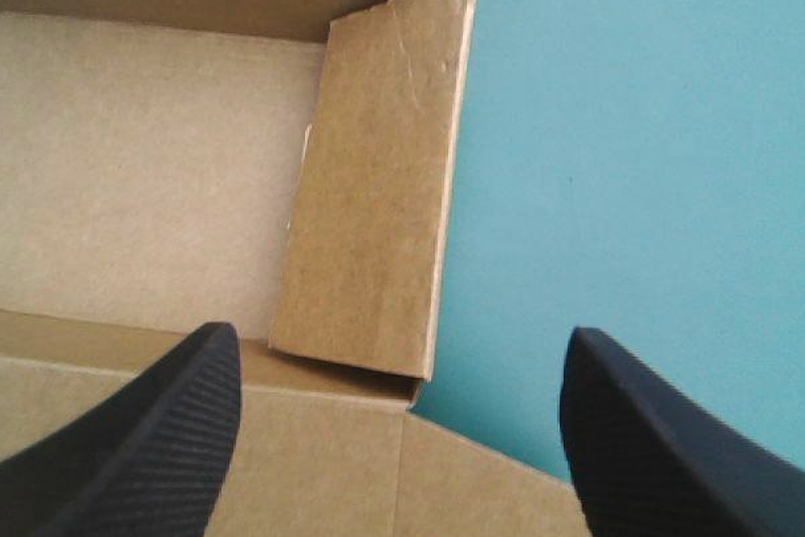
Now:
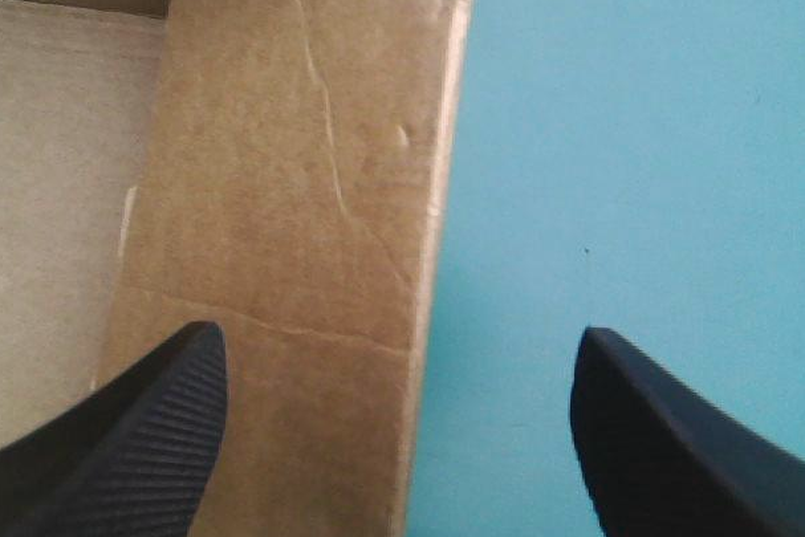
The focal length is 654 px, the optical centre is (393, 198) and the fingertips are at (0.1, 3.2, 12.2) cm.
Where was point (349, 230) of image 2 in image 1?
[419, 114]
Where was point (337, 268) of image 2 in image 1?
[413, 132]
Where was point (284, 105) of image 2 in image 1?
[388, 66]
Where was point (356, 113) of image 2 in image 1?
[422, 61]
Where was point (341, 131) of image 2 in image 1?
[415, 71]
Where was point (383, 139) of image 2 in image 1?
[435, 70]
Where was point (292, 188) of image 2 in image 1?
[392, 103]
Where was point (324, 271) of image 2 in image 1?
[407, 135]
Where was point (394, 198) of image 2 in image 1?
[439, 93]
